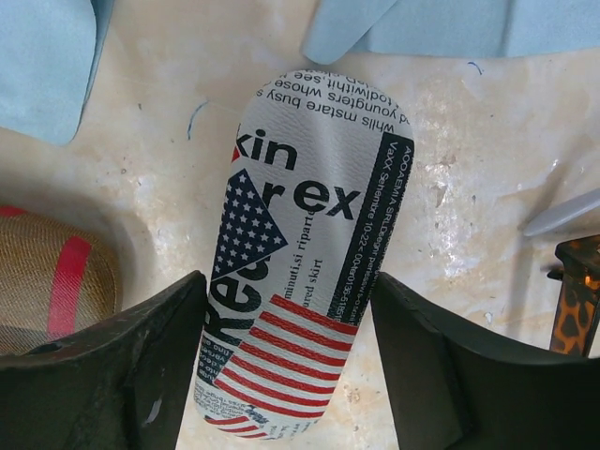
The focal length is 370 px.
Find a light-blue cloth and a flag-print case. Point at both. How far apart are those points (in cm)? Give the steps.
Light-blue cloth: pixel (455, 28), depth ≈ 12.8 cm
Flag-print case: pixel (323, 152), depth ≈ 11.4 cm
Offset across the image ≈ 6.6 cm
Depth offset = 12.8 - 11.4 = 1.4 cm
Straight-line distance = √(offset across the image² + depth offset²) = √(6.6² + 1.4²) = 6.7 cm
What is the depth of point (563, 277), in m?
0.141
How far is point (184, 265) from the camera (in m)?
0.170
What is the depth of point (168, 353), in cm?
9.5
